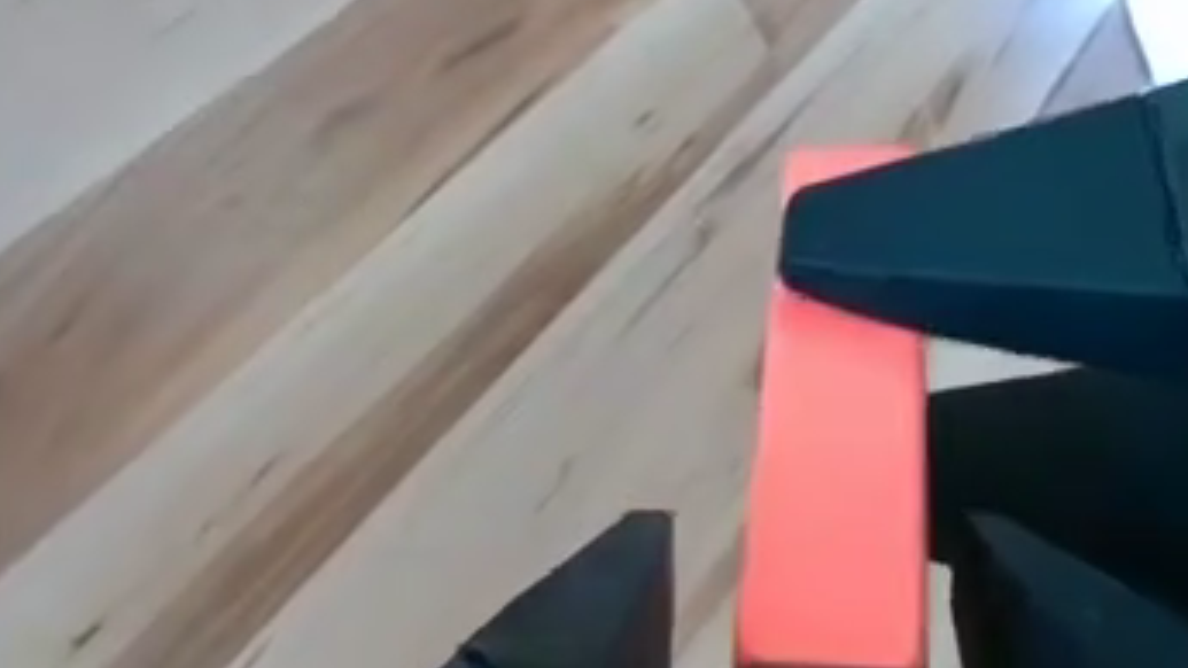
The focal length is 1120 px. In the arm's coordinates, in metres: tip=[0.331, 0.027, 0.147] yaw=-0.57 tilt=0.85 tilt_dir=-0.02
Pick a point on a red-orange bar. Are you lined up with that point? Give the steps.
Red-orange bar: pixel (835, 590)
Spot straight below the gripper: (221, 501)
Gap right in the picture ≈ -0.017 m, after correcting for the viewing angle (in raw pixels, the point is right of the landing spot)
Gap up in the picture ≈ 0.001 m
Picture right, in the arm's axes = (cos(yaw), sin(yaw)) = (cos(-0.57), sin(-0.57)) = (0.842, -0.540)
Picture up, in the arm's axes = (-sin(yaw), cos(yaw)) = (0.540, 0.842)
Move = gap right × picture right + gap up × picture up = -0.017 × (0.842, -0.540) + 0.001 × (0.540, 0.842) = (-0.014, 0.010) m
Goal = tip + move = (0.331, 0.027) + (-0.014, 0.010) = (0.317, 0.037) m
Distance to move = √((-0.014)² + 0.010²) = 0.017 m
Lined up (within 0.02 m)? 0.017 < 0.02, so yes
